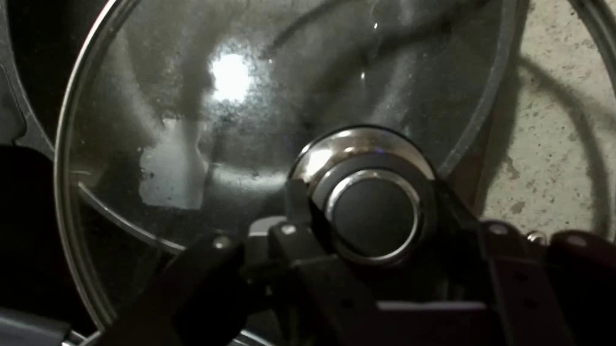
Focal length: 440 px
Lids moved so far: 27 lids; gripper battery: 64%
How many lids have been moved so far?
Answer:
27 lids
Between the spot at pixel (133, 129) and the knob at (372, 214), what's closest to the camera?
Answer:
Between the spot at pixel (133, 129) and the knob at (372, 214), the one more in the foreground is the knob at (372, 214).
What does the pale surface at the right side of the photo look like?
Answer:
A speckled, worn, stone-like surface
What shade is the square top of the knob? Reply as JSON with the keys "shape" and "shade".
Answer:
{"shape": "round, not square", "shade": "black"}
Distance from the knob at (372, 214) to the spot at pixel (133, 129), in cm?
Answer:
The real-world distance between the spot at pixel (133, 129) and the knob at (372, 214) is approximately 19.8 cm.
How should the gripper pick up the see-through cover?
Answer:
Grip its center handle and lift gently
